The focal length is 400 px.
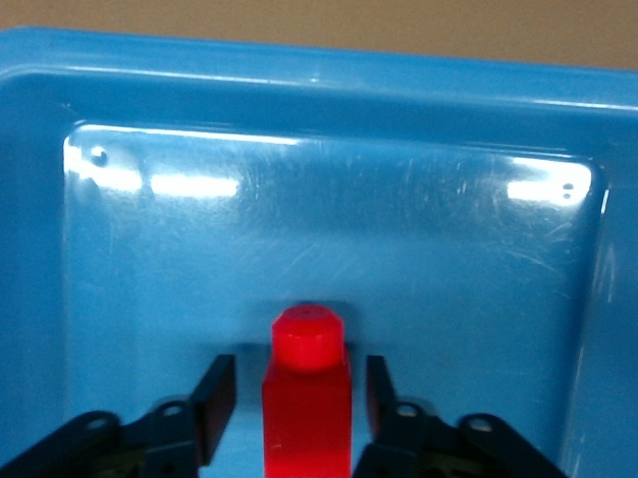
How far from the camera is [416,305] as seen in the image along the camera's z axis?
6.35 inches

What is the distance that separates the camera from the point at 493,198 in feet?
0.508

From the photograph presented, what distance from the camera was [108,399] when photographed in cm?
16.9

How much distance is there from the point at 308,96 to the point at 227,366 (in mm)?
101

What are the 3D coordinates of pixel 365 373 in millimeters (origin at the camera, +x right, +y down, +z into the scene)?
(19, 57, 165)

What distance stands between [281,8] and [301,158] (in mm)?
56

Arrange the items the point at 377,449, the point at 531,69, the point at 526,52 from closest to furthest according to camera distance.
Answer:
the point at 377,449 → the point at 531,69 → the point at 526,52

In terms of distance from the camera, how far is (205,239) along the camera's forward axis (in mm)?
159

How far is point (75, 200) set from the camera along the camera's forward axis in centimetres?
15.8

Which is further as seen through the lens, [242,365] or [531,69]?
[242,365]

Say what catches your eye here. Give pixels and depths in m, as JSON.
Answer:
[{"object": "red block", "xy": [307, 411], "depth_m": 0.134}, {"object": "blue tray", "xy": [301, 217], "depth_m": 0.157}]

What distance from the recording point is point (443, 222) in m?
0.156

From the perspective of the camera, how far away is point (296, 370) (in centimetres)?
13.8

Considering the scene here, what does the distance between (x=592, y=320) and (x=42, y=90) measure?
0.220 meters

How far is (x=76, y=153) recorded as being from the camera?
0.508ft

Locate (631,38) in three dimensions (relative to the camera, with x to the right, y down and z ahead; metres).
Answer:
(0.118, -0.076, 0.147)

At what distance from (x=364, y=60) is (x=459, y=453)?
11.5 centimetres

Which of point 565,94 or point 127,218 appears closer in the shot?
point 565,94
